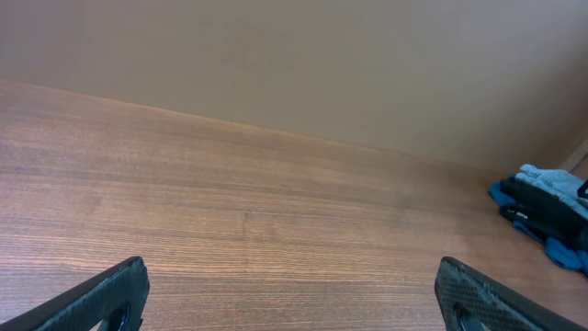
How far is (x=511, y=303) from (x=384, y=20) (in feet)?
1.940

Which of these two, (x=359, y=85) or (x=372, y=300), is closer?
(x=372, y=300)

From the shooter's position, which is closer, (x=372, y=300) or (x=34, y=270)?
(x=34, y=270)

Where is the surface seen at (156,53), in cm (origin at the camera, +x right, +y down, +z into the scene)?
(-24.1, -19.6, 51.6)

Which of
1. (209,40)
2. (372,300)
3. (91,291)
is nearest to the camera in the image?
(91,291)

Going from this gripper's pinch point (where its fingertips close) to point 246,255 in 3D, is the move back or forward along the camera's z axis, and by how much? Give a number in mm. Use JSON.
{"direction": "forward", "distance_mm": 230}

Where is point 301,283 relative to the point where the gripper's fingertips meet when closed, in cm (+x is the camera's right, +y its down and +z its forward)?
(0.8, 9.0, 21.9)

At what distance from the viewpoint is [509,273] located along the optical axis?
1.448 ft

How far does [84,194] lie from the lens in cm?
32.9

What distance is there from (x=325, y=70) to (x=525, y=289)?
1.587 ft

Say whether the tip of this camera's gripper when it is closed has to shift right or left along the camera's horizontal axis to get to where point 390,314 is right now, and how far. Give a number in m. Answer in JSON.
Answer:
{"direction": "right", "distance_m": 0.101}

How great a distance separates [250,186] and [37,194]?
9.50 inches

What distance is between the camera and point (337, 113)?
0.650m

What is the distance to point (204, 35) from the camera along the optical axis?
51.5cm

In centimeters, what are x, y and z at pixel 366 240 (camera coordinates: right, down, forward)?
(9.7, 10.1, 40.8)

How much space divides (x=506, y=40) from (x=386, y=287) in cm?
60.5

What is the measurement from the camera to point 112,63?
1.677ft

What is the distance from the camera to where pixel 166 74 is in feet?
1.765

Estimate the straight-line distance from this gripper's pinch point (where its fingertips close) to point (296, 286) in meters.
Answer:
0.233

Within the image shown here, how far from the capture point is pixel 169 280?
27.3 centimetres

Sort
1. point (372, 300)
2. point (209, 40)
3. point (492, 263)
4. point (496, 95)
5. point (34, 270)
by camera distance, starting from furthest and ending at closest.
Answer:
point (496, 95), point (209, 40), point (492, 263), point (372, 300), point (34, 270)

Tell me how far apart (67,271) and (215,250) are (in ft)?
0.419

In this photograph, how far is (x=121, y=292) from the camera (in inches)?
3.20

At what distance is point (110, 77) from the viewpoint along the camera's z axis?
523 millimetres

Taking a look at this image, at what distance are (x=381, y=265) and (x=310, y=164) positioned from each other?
0.233 meters

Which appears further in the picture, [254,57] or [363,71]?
[363,71]

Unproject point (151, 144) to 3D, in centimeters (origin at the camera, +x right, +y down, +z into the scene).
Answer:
(-21.9, -3.3, 45.2)
